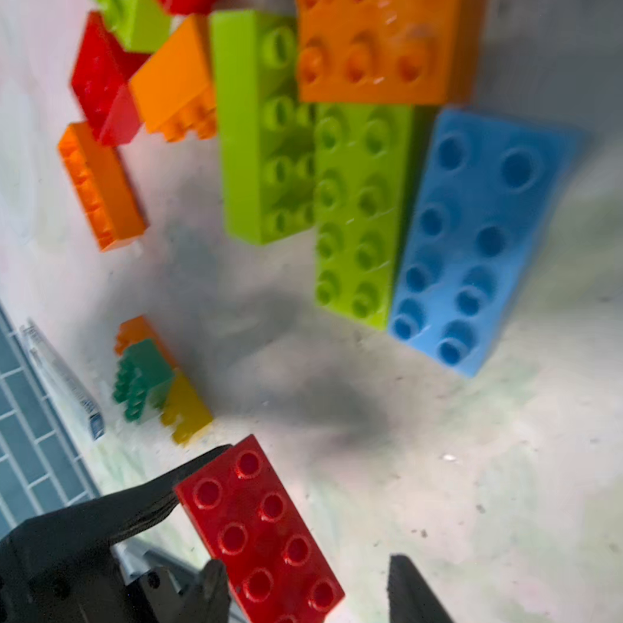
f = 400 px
How far left or right, up or down, and forward or back must the fingertips move to reach the orange brick located at column 389, row 35 in cm? Answer in JSON. Count right and up and forward as positive.

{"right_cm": 2.2, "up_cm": 10.8, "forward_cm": 5.9}

Left or right of the claw is the green brick located at column 263, row 117? Answer in JSON.

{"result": "left"}

How much more forward travel do the fingers need to be level with the green brick located at column 263, row 117 in cm? Answer in JSON.

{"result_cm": 8.4}

up or down in the cam view to aim at the green brick located at column 263, row 117
Answer in JSON.

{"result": "up"}

